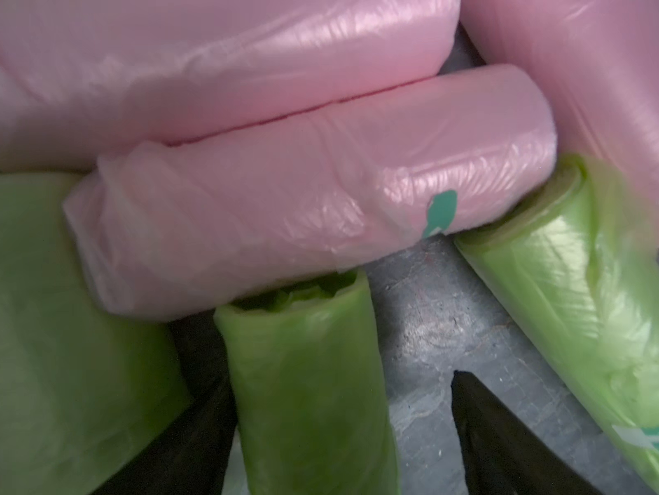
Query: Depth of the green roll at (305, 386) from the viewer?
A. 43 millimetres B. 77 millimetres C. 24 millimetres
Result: B.
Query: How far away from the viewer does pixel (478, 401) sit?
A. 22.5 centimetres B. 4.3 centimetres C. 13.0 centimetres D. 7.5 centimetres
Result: D.
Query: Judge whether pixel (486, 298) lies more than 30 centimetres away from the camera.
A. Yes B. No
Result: B.
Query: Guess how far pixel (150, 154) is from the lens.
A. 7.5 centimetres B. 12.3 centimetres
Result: A.
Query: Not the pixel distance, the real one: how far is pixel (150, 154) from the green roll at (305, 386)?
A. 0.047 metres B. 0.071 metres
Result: B.
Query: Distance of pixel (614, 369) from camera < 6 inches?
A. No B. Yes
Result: B.
